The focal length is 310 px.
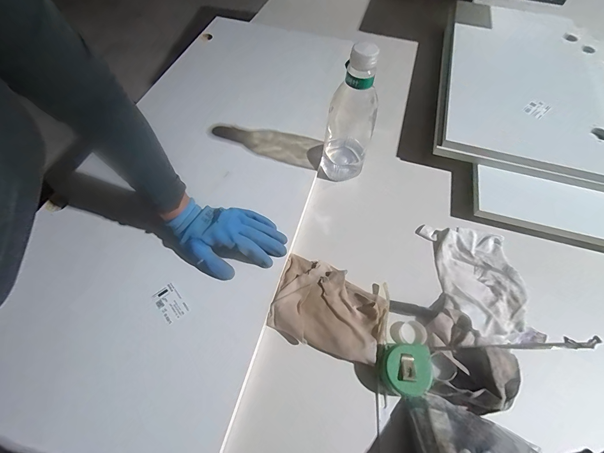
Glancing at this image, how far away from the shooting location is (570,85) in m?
0.885

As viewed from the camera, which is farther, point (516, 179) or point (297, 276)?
point (516, 179)

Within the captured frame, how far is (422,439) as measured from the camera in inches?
14.33

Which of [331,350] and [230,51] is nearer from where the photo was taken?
[331,350]

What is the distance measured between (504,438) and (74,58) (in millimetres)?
642

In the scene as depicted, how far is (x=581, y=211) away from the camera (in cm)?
62.3

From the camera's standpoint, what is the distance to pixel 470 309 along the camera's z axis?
46.7 centimetres

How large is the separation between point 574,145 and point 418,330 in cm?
95.1

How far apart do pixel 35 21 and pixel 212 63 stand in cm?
80.8

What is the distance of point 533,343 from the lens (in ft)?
1.488

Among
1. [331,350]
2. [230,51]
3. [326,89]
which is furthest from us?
[230,51]

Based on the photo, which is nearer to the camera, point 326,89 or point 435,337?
point 435,337

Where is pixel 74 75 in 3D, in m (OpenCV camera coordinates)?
(-0.249, -0.166, 0.335)

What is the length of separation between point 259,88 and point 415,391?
924mm

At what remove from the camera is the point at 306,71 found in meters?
0.905

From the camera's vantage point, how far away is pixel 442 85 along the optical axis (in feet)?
2.464

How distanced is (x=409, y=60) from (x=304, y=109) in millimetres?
327

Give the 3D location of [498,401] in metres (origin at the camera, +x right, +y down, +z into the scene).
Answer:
(0.238, 0.212, 0.372)

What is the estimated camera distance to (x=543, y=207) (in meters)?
0.660

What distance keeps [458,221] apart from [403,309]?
0.717 feet

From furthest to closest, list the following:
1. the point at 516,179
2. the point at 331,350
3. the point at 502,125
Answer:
the point at 502,125, the point at 516,179, the point at 331,350

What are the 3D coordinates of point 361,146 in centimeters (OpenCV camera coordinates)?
(11.8, -15.9, 61.2)

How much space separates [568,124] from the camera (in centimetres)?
94.8
